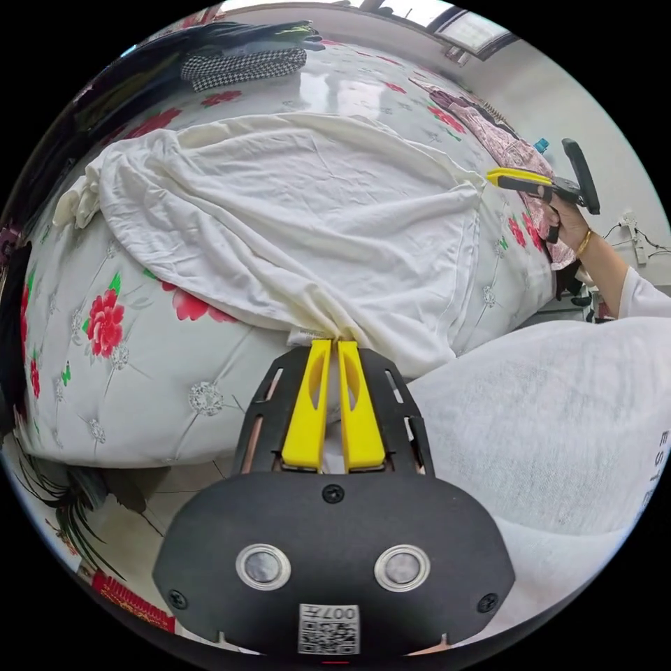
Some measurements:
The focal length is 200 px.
pixel (x=193, y=416) observed depth (cm) = 14.3
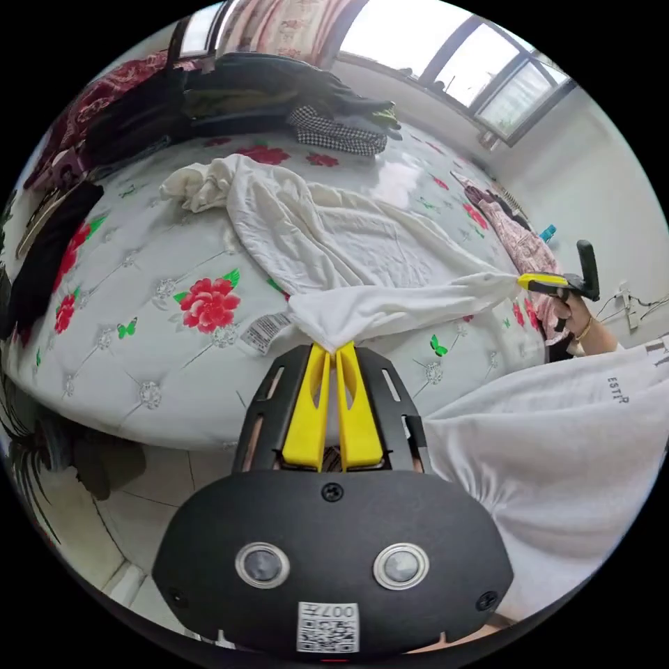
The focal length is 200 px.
pixel (x=394, y=270) observed depth (cm) = 29.8
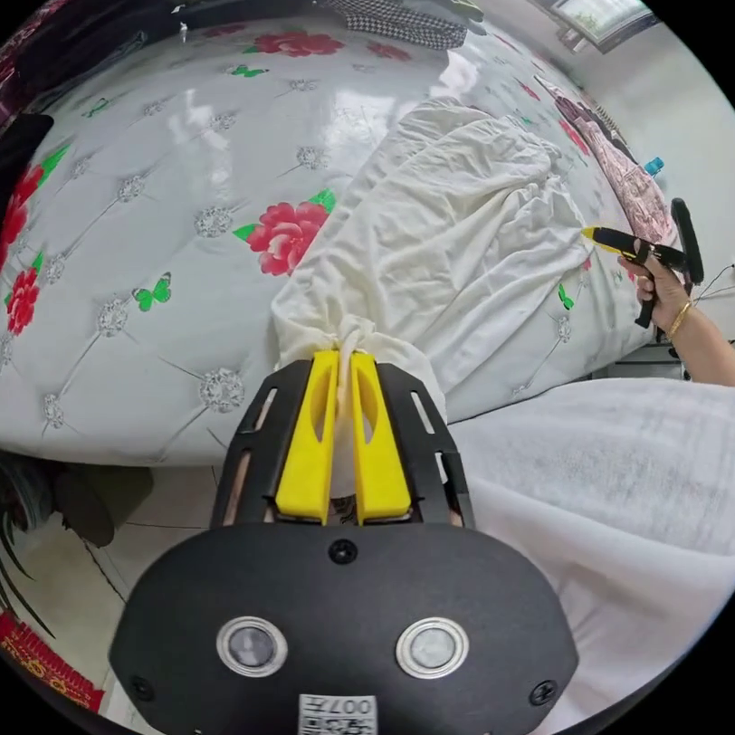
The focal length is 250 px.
pixel (x=341, y=146) observed depth (cm) = 19.3
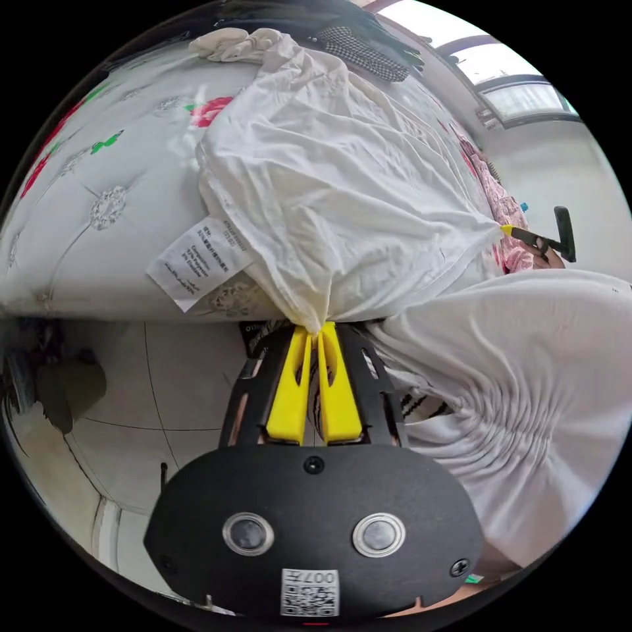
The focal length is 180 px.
pixel (x=370, y=419) observed depth (cm) = 6.4
